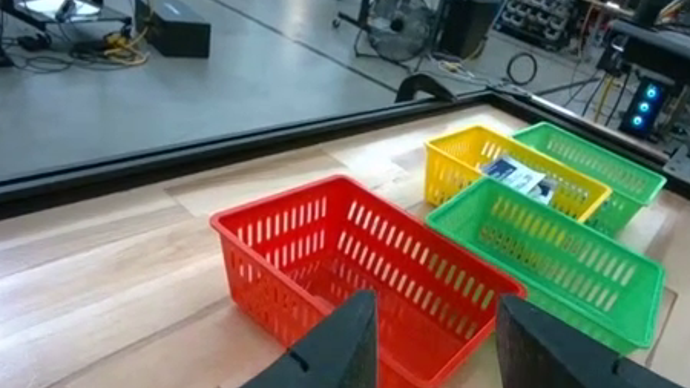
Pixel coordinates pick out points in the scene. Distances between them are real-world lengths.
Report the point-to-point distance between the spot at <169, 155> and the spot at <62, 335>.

approx. 0.189 m

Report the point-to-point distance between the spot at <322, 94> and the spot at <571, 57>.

approx. 1.942 m

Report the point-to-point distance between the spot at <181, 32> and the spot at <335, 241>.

approx. 3.125 m

